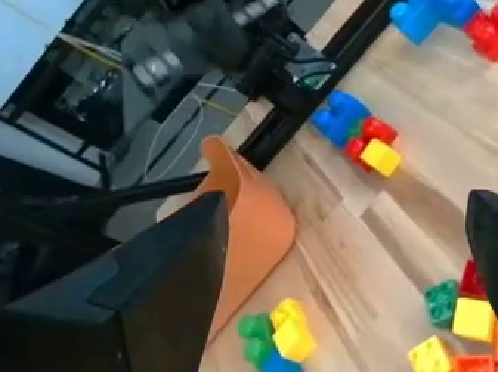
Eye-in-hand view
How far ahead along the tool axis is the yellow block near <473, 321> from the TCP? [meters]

0.218 m in the pointing direction.

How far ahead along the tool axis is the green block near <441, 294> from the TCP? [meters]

0.258 m in the pointing direction.

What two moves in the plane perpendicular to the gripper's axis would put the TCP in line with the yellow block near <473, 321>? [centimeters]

It's 12.6 cm right and 23.3 cm down.

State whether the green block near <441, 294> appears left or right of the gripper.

For the green block near <441, 294>, it's right.

